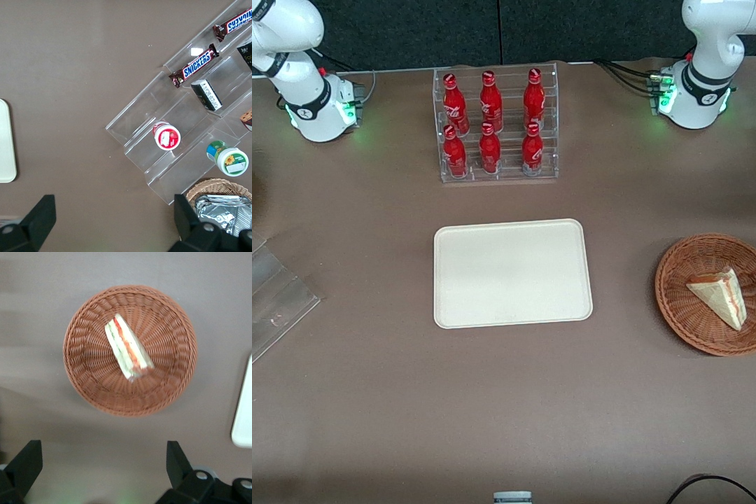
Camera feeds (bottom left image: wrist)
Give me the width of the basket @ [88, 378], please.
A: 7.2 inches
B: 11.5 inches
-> B
